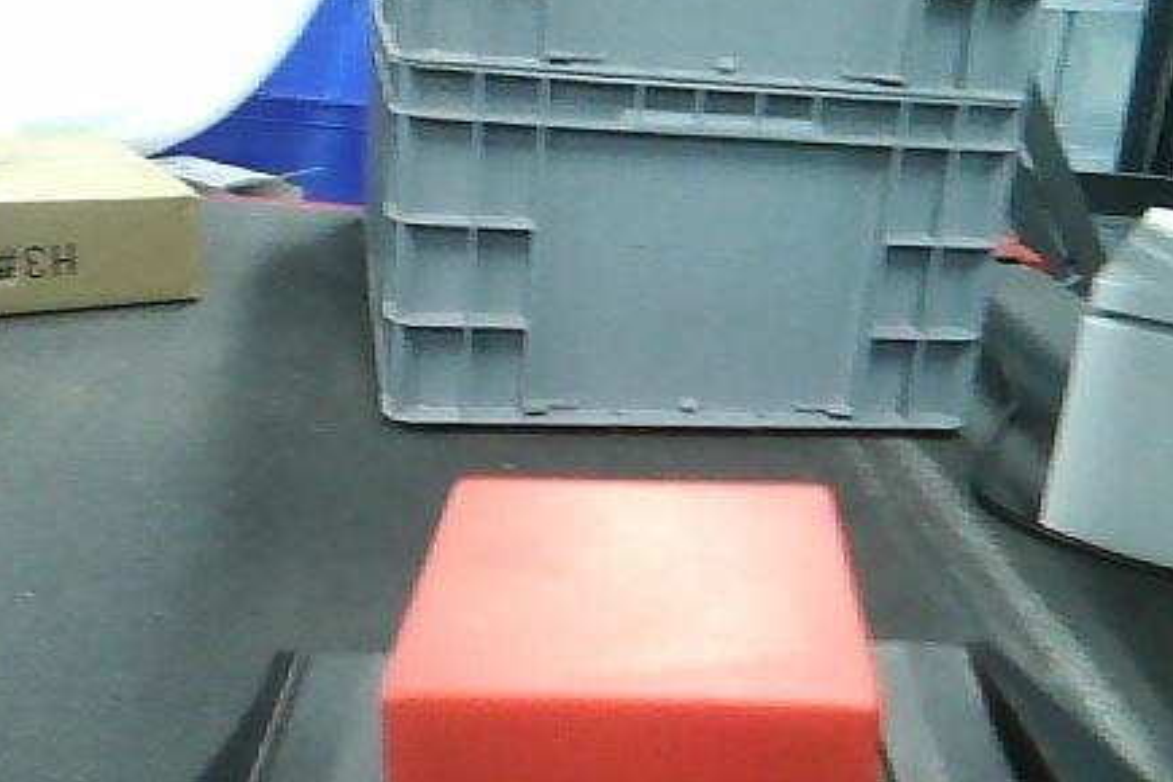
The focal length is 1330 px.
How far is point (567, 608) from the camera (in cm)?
9.5
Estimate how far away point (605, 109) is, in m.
0.79
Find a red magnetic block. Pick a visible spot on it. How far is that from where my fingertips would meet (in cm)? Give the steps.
Where the fingertips would meet: at (619, 705), depth ~ 12.0 cm
Red magnetic block: at (632, 702), depth ~ 8.6 cm
Ahead = object depth - fingertip depth = 8.6 - 12.0 = -3.4 cm
Right of the fingertips ~ 0.1 cm
Down from the fingertips ~ -0.9 cm
Distance = sqrt(ahead**2 + right**2 + down**2) = sqrt((-3.4)**2 + 0.1**2 + (-0.9)**2) = 3.5 cm
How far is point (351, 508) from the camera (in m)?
0.73
